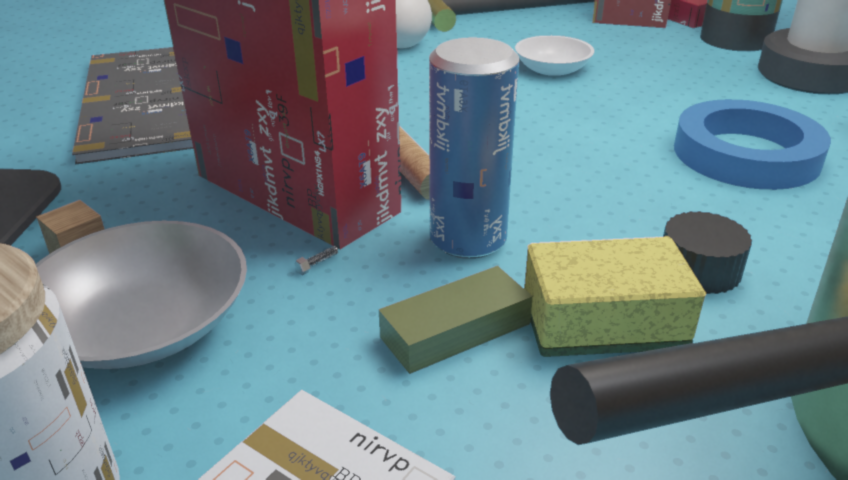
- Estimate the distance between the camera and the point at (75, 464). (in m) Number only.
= 0.300
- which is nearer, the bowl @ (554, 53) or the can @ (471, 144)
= can
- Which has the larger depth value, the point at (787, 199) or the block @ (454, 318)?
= point at (787, 199)
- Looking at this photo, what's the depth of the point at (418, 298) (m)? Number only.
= 0.426
